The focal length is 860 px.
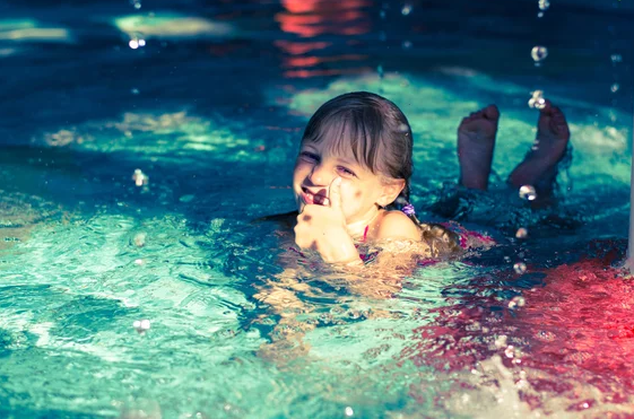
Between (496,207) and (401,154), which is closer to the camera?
(401,154)

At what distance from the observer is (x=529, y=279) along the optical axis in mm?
2672

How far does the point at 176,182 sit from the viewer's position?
3745 mm

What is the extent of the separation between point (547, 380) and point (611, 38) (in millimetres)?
4671

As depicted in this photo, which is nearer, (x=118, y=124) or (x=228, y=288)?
(x=228, y=288)

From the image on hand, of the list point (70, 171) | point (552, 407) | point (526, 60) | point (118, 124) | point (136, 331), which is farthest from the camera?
point (526, 60)

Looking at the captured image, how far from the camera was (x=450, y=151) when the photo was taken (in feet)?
14.1

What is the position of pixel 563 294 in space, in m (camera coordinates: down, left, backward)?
(0.25, -0.72, -2.53)

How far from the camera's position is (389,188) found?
108 inches

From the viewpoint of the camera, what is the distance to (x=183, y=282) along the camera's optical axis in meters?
2.68

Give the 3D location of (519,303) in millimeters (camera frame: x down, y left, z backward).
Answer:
(268, -579, -2472)

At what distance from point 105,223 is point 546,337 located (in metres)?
1.69

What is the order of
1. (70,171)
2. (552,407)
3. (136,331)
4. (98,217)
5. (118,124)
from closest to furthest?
(552,407) → (136,331) → (98,217) → (70,171) → (118,124)

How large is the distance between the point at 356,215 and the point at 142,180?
4.46 ft

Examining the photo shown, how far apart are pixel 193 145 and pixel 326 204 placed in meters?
1.88

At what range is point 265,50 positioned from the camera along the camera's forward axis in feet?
19.3

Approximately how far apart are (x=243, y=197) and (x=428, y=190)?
81 cm

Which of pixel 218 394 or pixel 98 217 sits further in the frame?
pixel 98 217

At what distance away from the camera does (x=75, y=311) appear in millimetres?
2475

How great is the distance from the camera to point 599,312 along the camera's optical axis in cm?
239

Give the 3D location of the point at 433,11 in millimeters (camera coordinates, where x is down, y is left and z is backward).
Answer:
(-1588, -935, -6934)

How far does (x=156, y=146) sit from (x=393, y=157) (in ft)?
6.18

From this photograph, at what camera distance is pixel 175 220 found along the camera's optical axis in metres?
3.25
